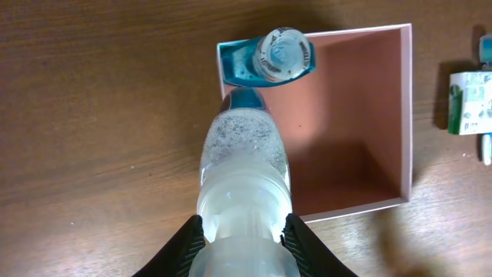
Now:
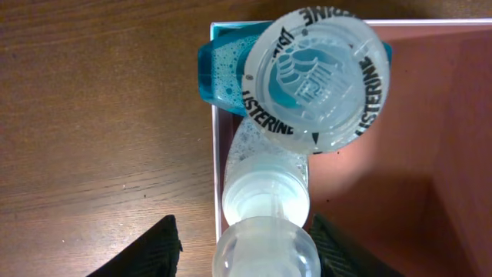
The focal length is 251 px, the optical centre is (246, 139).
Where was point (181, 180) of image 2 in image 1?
[181, 158]
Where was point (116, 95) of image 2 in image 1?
[130, 93]
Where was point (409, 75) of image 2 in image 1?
[334, 76]
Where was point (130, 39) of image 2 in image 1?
[144, 52]
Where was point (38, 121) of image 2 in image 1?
[59, 116]
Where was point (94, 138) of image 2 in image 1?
[109, 128]
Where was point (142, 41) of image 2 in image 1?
[153, 54]
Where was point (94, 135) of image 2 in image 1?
[109, 126]
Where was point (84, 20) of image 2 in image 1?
[108, 37]
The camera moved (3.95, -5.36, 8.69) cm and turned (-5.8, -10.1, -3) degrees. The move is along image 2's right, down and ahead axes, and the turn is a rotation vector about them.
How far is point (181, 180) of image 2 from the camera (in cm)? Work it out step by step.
Same point in image 1: (181, 158)
Lens distortion: small
Corrected for the turn = (181, 158) rotated by (5.8, 10.1, 3) degrees = (226, 130)
Shift in y = 130 - 180 = -50 px
Pixels from centre = 130 - 139 = -9 px
Depth = (focal length · move down - pixels from centre · move ahead) / shift = (251 · (-5.36) - (-9) · 8.69) / (-50) = (-1345.36 - (-78.21)) / (-50) = -1267.15 / (-50) = 25.3 cm
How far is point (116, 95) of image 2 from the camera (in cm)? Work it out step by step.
Same point in image 1: (130, 93)
Lens distortion: small
Corrected for the turn = (130, 93) rotated by (5.8, 10.1, 3) degrees = (181, 65)
Shift in x = 181 - 116 = 65 px
Pixels from centre = 181 - 246 = -65 px
Depth = (focal length · move right - pixels from centre · move ahead) / shift = (251 · 3.95 - (-65) · 8.69) / 65 = (991.45 - (-564.85)) / 65 = 1556.3 / 65 = 23.9 cm
